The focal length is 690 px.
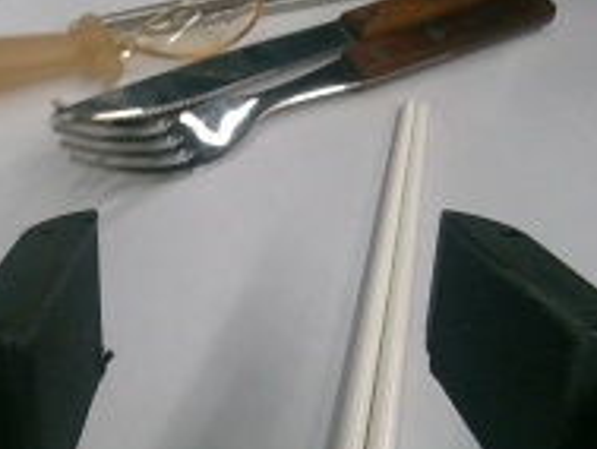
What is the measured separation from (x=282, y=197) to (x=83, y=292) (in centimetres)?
11.4

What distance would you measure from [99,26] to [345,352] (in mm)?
122

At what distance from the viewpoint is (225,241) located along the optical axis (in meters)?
0.183

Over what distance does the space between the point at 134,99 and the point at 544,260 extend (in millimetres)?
142

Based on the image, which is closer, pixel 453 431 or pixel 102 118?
pixel 453 431

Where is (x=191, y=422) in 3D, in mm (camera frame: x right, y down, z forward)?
(-25, 44, 152)

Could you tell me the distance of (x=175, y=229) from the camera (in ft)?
0.595

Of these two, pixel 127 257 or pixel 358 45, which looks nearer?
pixel 127 257

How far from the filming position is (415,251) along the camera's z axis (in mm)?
198

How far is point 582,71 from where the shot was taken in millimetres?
268

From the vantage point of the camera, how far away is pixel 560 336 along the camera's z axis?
2.97 inches

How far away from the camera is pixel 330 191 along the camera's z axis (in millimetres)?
203

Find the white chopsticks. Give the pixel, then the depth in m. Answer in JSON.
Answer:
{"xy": [383, 314], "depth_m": 0.183}

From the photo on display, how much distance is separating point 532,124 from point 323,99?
0.236ft

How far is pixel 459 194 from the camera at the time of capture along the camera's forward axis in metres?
0.215

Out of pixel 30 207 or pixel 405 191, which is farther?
pixel 405 191

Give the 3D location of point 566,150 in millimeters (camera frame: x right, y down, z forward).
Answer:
(87, -25, 239)

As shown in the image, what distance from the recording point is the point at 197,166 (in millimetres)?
194
